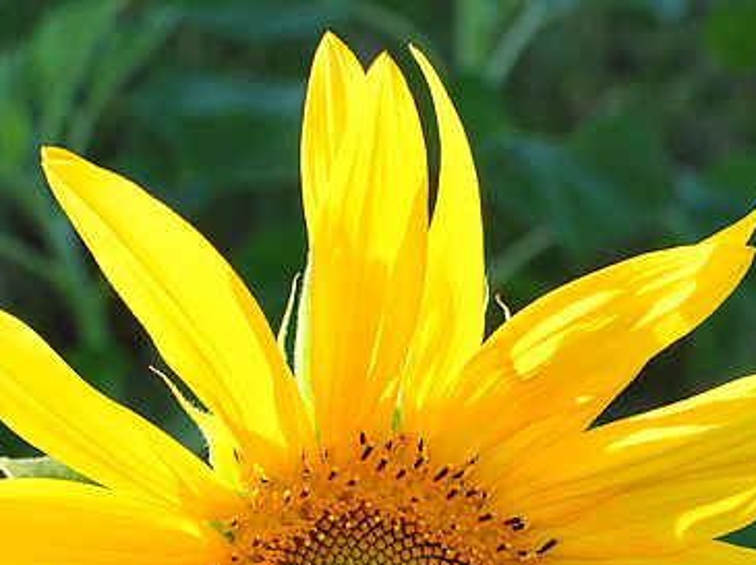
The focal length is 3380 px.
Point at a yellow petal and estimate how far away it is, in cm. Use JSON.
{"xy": [367, 259], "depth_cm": 49.8}
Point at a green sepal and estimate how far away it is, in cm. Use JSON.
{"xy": [32, 468], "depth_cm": 50.5}
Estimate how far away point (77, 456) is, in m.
0.49
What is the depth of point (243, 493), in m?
0.51
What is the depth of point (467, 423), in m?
0.52
